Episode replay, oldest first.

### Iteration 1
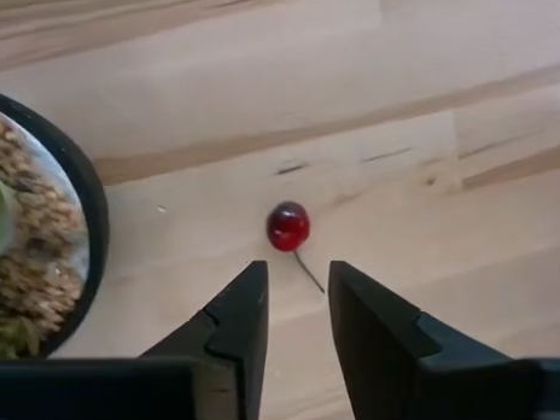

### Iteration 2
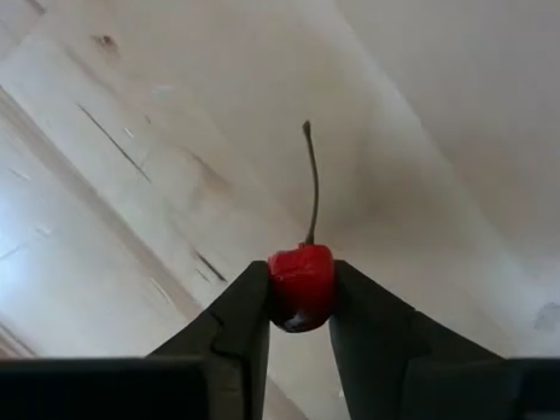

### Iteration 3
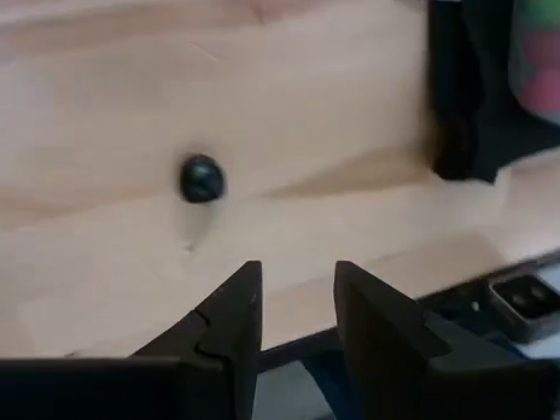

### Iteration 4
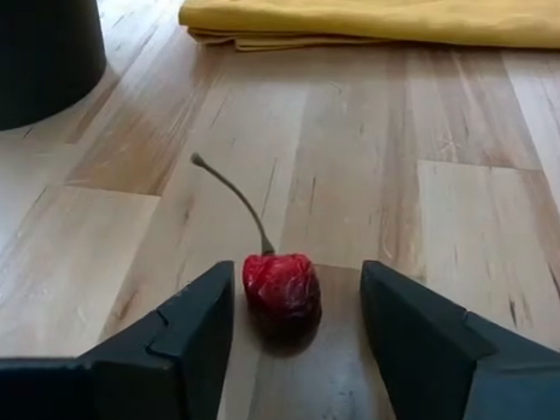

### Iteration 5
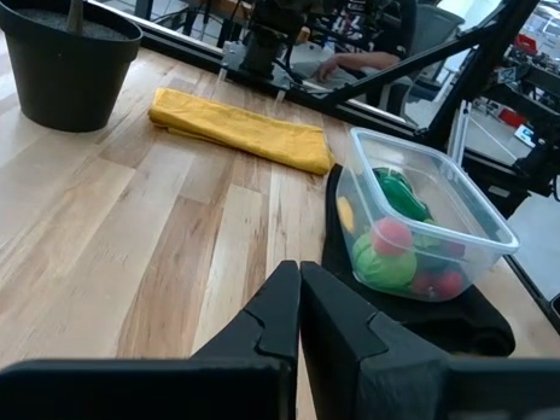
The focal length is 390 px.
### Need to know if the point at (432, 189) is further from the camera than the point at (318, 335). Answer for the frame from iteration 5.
yep

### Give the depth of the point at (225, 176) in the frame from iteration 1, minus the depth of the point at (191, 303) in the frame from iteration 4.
112 millimeters

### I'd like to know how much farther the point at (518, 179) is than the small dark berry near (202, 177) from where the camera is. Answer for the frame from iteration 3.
96 millimeters

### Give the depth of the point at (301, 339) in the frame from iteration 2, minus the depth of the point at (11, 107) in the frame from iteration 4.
-22 millimeters

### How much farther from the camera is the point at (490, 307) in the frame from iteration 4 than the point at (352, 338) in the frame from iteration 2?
28 millimeters

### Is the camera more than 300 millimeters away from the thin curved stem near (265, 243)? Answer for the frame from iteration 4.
nope

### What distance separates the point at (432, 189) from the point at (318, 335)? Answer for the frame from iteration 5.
386 millimeters

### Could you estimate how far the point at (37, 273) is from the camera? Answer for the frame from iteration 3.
211 millimeters

